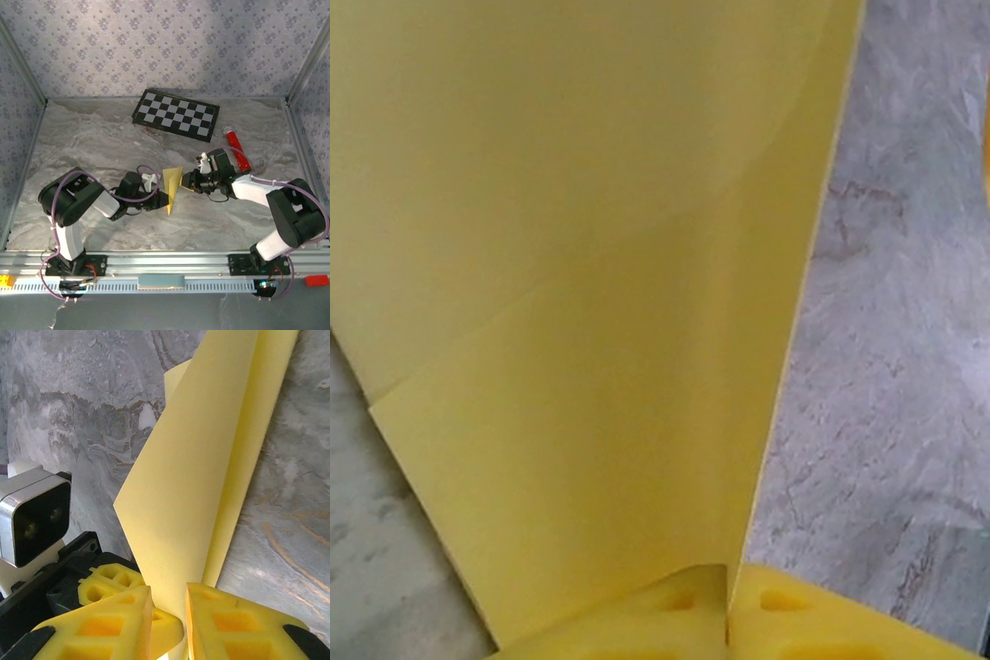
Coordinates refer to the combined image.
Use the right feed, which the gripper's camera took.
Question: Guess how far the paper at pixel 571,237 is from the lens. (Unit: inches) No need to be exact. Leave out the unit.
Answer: 4

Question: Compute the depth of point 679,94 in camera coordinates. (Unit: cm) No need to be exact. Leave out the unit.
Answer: 11

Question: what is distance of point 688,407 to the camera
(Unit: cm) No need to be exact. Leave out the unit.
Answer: 11

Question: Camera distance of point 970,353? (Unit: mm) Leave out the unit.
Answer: 299

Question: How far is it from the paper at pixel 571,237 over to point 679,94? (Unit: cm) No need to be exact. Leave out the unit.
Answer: 3

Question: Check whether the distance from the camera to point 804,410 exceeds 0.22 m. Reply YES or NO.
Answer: NO

